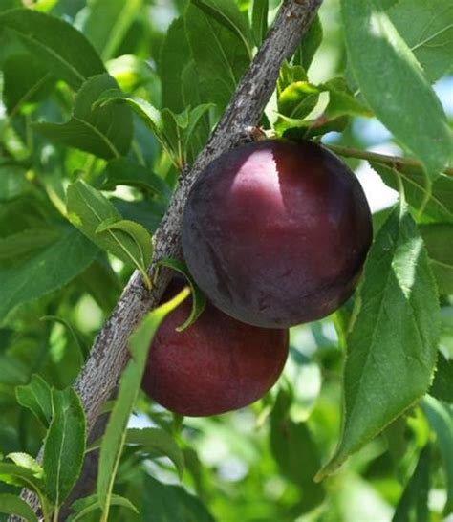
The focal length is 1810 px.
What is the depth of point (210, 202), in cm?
53.8
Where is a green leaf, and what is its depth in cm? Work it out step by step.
Location: (389, 336)
Edge pixels: (332, 471), (406, 209)
Size in pixels = √((406 − 332)² + (471 − 209)²) = 272 px
Physical size ≈ 8.2 cm
Depth = focal length × physical size / size in pixels = 1810 × 8.2 / 272 = 54.6 cm
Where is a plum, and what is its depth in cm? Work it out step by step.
Location: (277, 231)
Edge pixels: (204, 291), (352, 172)
Size in pixels = √((352 − 204)² + (291 − 172)²) = 190 px
Physical size ≈ 5.6 cm
Depth = focal length × physical size / size in pixels = 1810 × 5.6 / 190 = 53.3 cm
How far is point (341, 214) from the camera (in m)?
0.540
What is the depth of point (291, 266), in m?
0.535
